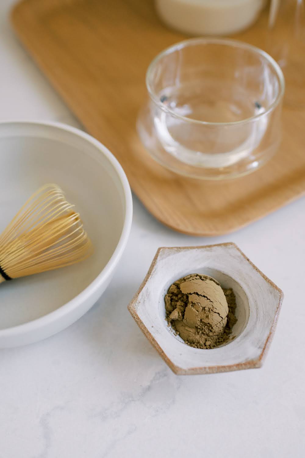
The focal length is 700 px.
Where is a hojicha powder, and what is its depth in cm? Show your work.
Position in the image: (201, 311)
Endpoints: (176, 280), (225, 341)
Size in the image = √((225 − 176)² + (341 − 280)²) = 78 px
Actual size ≈ 3.8 cm
Depth = focal length × actual size ÷ size in the image = 700 × 3.8 ÷ 78 = 34.1 cm
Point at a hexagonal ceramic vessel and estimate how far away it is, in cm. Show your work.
Position in the image: (248, 308)
Endpoints: (140, 287), (274, 327)
Size in the image = √((274 − 140)² + (327 − 287)²) = 140 px
Actual size ≈ 6.8 cm
Depth = focal length × actual size ÷ size in the image = 700 × 6.8 ÷ 140 = 34.0 cm
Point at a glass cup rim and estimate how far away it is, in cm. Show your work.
Position in the image: (215, 41)
Endpoints: (146, 74), (284, 78)
Size in the image = √((284 − 146)² + (78 − 74)²) = 138 px
Actual size ≈ 8.6 cm
Depth = focal length × actual size ÷ size in the image = 700 × 8.6 ÷ 138 = 43.6 cm
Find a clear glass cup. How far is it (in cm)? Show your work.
Position in the image: (212, 108)
Endpoints: (144, 143), (281, 74)
Size in the image = √((281 − 144)² + (143 − 74)²) = 153 px
Actual size ≈ 9.7 cm
Depth = focal length × actual size ÷ size in the image = 700 × 9.7 ÷ 153 = 44.4 cm
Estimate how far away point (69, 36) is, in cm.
51.3
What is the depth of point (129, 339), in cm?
36.6
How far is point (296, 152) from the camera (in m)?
0.442
